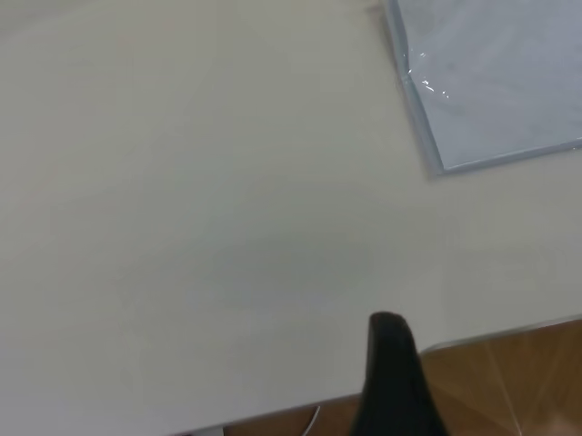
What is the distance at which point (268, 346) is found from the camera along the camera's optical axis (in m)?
0.459

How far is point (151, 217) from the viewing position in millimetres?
520

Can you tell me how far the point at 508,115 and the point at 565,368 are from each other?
0.817m

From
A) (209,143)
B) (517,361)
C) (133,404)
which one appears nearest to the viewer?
(133,404)

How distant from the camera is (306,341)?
0.459 metres

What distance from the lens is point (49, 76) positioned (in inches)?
23.80

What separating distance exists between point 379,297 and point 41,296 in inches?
11.55

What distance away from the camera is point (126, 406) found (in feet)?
1.455

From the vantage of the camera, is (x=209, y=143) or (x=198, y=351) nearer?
(x=198, y=351)

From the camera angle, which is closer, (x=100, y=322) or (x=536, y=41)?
(x=100, y=322)

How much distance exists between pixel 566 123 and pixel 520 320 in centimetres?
20.7

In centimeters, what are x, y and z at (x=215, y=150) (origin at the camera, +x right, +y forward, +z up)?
(-8.1, 55.2, 7.4)

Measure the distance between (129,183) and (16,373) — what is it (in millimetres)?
193

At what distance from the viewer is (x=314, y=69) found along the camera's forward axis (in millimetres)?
592

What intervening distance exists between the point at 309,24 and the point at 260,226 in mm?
254

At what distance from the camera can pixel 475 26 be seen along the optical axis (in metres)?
0.599

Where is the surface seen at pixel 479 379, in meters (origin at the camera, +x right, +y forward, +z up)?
(0.379, 1.167, -0.322)

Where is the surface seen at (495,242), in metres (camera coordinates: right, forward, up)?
(0.173, 0.491, -0.016)

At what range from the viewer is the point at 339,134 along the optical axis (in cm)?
55.2

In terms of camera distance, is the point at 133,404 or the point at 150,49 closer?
the point at 133,404

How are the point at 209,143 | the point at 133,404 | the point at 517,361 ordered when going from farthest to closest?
1. the point at 517,361
2. the point at 209,143
3. the point at 133,404

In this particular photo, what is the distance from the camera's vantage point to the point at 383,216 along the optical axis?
1.666 ft

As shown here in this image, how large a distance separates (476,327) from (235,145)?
280 mm
